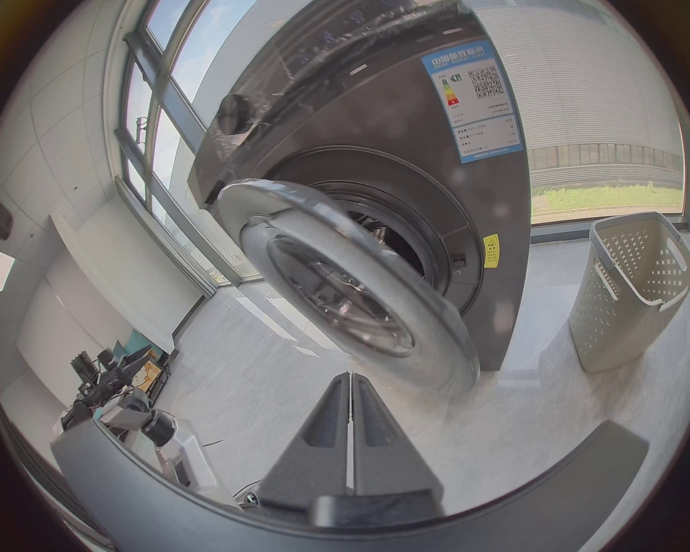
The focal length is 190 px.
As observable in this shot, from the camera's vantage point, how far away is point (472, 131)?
12.4cm

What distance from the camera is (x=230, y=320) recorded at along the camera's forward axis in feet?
5.677

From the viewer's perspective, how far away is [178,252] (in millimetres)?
2546

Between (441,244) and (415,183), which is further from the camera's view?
(441,244)

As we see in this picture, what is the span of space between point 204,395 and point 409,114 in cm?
178.2

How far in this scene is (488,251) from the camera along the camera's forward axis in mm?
202

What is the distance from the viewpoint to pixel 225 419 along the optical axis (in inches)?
31.27

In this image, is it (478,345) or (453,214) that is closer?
(453,214)

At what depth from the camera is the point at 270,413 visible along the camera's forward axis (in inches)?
28.31

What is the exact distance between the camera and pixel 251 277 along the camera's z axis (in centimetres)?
221.5

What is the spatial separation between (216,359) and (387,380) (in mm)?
1487

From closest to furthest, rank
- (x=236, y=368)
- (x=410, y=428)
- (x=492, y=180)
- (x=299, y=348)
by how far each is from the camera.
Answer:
(x=492, y=180) → (x=410, y=428) → (x=299, y=348) → (x=236, y=368)

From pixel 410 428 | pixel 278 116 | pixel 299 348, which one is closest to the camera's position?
pixel 278 116

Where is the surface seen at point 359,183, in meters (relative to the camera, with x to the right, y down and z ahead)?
(0.016, -0.114, 0.218)

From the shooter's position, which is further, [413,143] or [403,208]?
[403,208]

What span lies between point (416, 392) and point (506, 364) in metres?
0.296

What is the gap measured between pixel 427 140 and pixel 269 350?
4.001ft

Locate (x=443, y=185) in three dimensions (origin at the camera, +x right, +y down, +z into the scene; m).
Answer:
(0.104, -0.097, 0.175)

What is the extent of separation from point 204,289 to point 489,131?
3812 mm

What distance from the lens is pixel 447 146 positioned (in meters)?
0.144

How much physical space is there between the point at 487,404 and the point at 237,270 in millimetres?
2659

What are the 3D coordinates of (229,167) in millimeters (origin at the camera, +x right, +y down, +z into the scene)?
(-191, -177, 250)

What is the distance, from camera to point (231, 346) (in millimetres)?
1336
